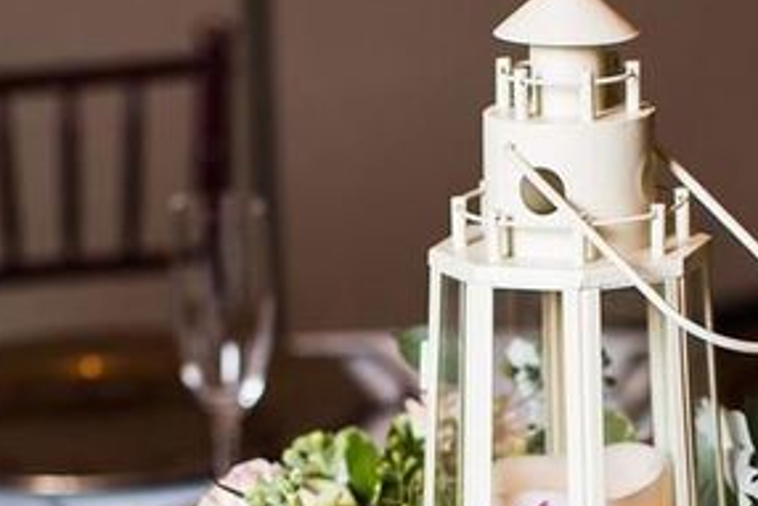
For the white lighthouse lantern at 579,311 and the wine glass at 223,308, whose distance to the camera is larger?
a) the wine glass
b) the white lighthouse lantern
a) the wine glass
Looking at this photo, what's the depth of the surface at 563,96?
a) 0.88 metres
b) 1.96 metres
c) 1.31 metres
c) 1.31 metres
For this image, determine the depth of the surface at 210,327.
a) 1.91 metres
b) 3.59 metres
a) 1.91 metres
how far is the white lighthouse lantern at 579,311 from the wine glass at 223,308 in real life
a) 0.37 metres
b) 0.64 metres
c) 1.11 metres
b) 0.64 metres
